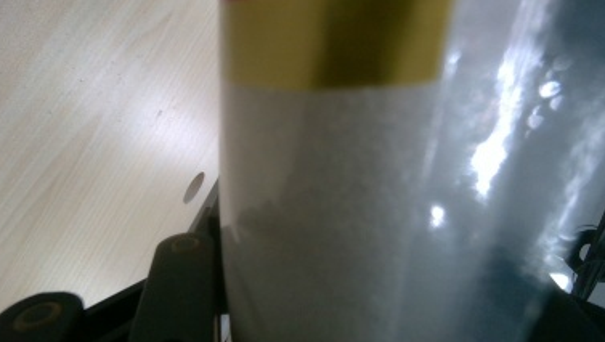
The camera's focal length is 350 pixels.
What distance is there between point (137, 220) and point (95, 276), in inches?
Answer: Best guess: 2.6 in.
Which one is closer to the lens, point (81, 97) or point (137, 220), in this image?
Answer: Point (81, 97).
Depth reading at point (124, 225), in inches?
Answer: 13.6 in, roughly.
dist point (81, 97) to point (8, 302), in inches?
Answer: Somewhere around 6.1 in.
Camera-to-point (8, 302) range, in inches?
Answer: Depth: 9.1 in.
